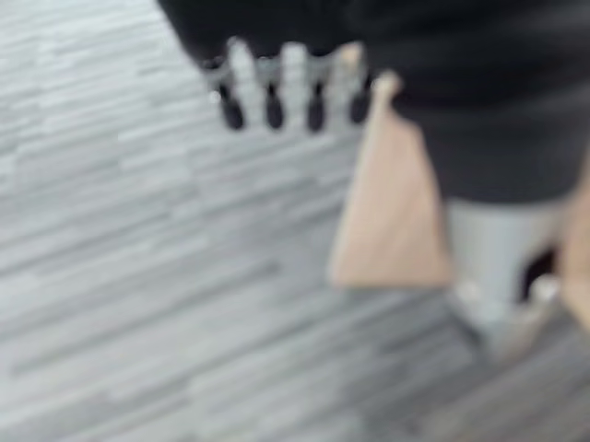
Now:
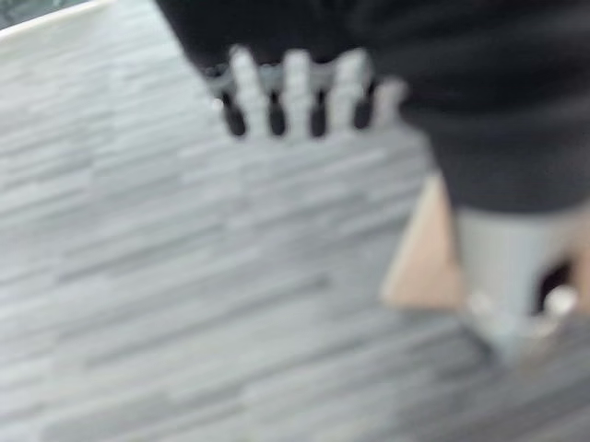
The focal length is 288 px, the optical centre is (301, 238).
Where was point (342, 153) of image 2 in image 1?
[292, 138]
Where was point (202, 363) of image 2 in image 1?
[145, 358]
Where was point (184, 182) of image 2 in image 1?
[124, 168]
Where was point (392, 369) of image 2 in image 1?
[337, 349]
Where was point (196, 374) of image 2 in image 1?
[140, 369]
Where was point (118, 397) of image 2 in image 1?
[54, 399]
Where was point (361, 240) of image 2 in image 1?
[310, 226]
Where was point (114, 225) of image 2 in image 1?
[44, 216]
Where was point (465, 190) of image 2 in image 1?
moved
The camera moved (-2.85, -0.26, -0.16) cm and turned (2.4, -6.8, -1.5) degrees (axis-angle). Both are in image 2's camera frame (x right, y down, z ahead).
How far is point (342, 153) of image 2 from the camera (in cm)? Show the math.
In image 1: (292, 138)
Lens distortion: small
Corrected for the turn = (292, 138) rotated by (-2.4, 6.8, 1.5) degrees = (329, 151)
Disparity in x = 329 - 342 = -13 px
Pixels from centre = 329 - 301 = 28 px
Depth = (focal length * move right - pixels from centre * move ahead) / disparity = (288 * (-2.85) - 28 * (-0.16)) / (-13) = (-820.8 - (-4.48)) / (-13) = -816.32 / (-13) = 62.8 cm
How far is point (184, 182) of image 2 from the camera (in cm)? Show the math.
In image 1: (124, 168)
Lens distortion: small
Corrected for the turn = (124, 168) rotated by (-2.4, 6.8, 1.5) degrees = (171, 181)
Disparity in x = 171 - 184 = -13 px
Pixels from centre = 171 - 301 = -130 px
Depth = (focal length * move right - pixels from centre * move ahead) / disparity = (288 * (-2.85) - (-130) * (-0.16)) / (-13) = (-820.8 - 20.8) / (-13) = -841.6 / (-13) = 64.7 cm
